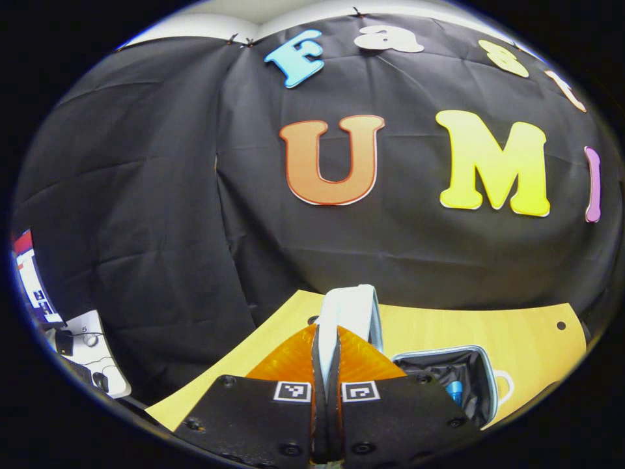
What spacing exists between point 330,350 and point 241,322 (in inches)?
30.26

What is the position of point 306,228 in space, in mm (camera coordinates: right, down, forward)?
(-17, -21, 625)

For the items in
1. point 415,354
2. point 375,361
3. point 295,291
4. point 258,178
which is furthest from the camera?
point 295,291

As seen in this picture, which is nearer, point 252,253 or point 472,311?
point 472,311

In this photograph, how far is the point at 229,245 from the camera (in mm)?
703

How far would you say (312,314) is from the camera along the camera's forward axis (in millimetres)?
559

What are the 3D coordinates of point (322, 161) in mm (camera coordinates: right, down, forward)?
(25, -231, 547)

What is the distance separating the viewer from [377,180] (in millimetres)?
495

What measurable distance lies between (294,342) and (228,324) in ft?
2.490

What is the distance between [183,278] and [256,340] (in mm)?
379

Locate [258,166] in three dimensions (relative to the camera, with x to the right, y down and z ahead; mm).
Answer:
(-177, -247, 623)

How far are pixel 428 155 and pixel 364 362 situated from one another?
0.509 meters

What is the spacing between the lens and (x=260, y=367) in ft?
0.264

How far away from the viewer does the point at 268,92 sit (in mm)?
543

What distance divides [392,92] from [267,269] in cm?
75.4

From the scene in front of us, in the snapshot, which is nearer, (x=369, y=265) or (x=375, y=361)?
(x=375, y=361)

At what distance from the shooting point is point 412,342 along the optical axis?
0.403 metres

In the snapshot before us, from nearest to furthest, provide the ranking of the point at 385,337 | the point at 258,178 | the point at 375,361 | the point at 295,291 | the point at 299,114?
the point at 375,361
the point at 385,337
the point at 299,114
the point at 258,178
the point at 295,291

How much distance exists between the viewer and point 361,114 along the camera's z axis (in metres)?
0.459

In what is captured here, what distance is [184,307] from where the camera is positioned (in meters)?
0.629

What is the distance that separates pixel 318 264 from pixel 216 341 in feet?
1.891

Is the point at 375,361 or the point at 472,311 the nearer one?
the point at 375,361

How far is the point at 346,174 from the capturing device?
1.737 feet
